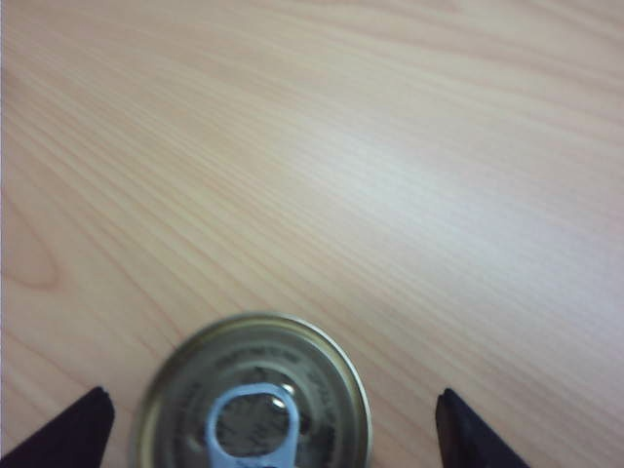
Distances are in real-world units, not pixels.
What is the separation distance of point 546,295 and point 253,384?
0.337 feet

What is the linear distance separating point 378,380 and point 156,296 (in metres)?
0.09

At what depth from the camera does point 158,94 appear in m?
0.21

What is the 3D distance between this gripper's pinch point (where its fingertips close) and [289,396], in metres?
0.02

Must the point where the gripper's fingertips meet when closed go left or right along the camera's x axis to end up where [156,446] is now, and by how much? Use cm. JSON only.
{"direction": "left", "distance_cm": 3.1}

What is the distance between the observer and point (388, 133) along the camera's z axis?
0.19 metres

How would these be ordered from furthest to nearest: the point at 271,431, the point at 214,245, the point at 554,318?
the point at 214,245 > the point at 554,318 > the point at 271,431

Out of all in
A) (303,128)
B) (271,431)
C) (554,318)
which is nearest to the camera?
(271,431)

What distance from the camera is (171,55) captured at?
0.23 m

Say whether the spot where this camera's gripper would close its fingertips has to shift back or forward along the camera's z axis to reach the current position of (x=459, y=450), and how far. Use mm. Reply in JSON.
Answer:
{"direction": "back", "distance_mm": 17}

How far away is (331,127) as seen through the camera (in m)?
0.19

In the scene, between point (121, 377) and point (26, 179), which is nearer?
point (121, 377)

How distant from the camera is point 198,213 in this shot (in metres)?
0.18

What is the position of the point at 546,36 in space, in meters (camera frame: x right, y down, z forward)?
(0.105, -0.090, 0.205)

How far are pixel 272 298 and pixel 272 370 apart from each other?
0.05 meters

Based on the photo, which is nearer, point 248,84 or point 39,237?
point 39,237

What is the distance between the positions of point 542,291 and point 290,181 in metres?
0.10

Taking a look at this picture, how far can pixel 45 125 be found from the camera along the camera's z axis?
0.21 m

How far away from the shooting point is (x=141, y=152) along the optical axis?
19.9cm

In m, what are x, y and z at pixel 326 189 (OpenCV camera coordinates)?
(0.003, -0.017, 0.180)

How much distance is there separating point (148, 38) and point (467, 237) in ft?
0.63

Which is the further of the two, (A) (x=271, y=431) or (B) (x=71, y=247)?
(B) (x=71, y=247)

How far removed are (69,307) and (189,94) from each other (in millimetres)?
109

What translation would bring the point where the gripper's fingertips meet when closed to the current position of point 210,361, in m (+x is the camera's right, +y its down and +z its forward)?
(-0.019, -0.004, 0.020)

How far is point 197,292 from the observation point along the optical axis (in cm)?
16.5

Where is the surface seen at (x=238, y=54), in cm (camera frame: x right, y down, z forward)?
(-3.9, -8.9, 22.2)

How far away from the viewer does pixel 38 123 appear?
0.21 meters
